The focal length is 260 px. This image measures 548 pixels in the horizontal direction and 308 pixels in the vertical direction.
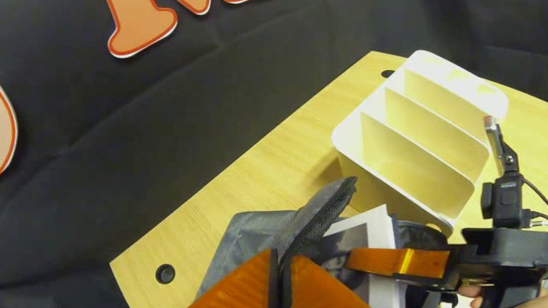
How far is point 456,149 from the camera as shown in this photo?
39.0 centimetres

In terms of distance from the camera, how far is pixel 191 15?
1.180ft

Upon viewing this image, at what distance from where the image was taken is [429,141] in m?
0.439

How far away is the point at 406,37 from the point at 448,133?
2.185ft

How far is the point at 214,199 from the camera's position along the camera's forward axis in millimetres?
590

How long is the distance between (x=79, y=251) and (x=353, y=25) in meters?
1.042

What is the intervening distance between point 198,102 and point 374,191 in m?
0.368

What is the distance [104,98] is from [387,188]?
0.453 meters

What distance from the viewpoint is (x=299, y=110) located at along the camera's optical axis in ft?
2.379

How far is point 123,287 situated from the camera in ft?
1.536

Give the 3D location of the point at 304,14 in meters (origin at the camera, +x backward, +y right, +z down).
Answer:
(-0.539, 0.074, -0.384)

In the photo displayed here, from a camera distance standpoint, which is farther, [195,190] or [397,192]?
[195,190]

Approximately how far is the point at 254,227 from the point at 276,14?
1.675ft

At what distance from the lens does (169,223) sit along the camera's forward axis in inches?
22.58

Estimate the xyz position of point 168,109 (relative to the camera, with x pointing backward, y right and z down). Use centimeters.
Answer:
(-43.7, -19.4, -9.1)

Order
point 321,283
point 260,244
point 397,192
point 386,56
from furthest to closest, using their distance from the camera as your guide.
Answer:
1. point 386,56
2. point 260,244
3. point 397,192
4. point 321,283

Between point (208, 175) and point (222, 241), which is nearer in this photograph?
point (222, 241)

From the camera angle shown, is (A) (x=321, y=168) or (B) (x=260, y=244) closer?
(B) (x=260, y=244)

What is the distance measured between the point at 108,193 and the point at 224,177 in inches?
11.40

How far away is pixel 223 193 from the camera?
1.961 ft

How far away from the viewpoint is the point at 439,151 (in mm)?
431

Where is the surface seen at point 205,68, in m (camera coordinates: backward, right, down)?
(-0.444, -0.129, -0.180)

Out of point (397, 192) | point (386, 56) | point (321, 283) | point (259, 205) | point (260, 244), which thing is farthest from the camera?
point (386, 56)
